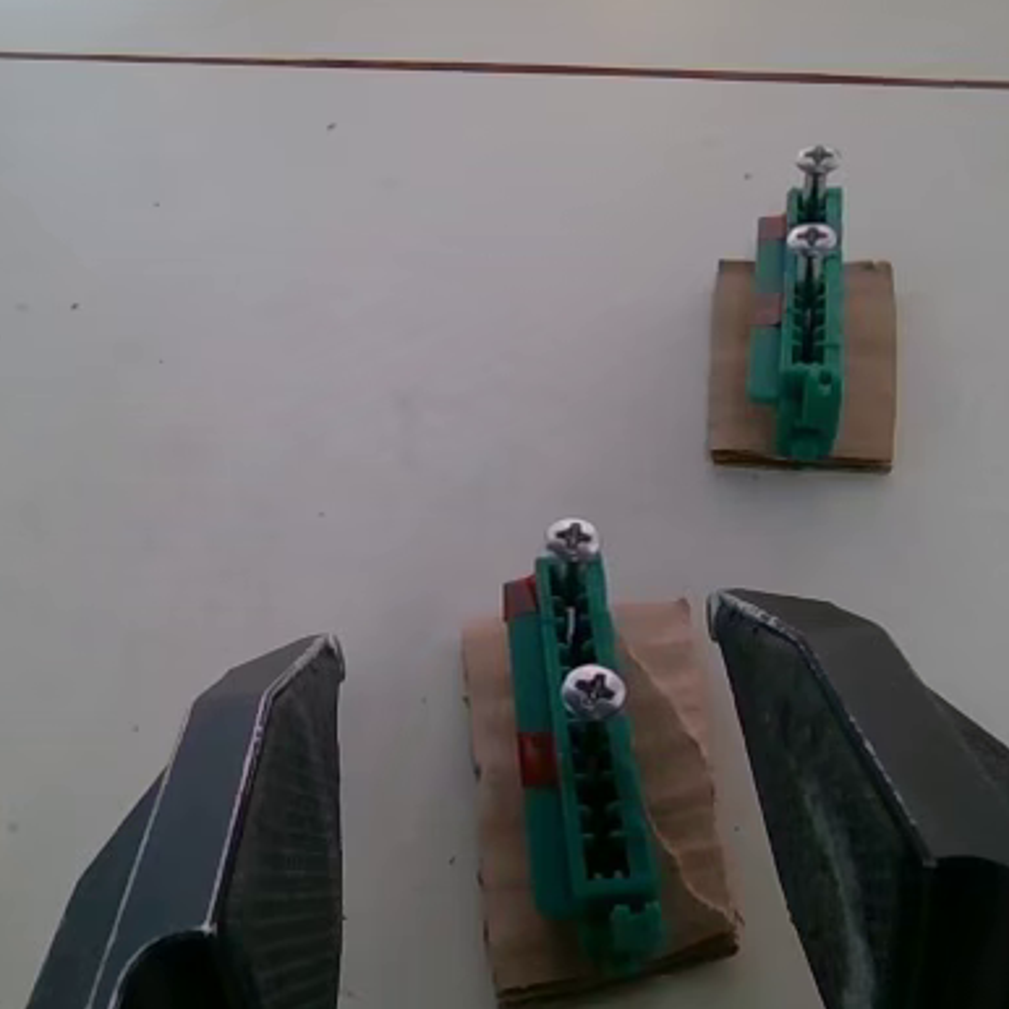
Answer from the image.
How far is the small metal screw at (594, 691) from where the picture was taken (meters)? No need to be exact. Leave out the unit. 0.11
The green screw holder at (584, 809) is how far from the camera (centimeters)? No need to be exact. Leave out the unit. 10
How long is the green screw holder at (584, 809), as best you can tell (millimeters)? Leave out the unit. 46
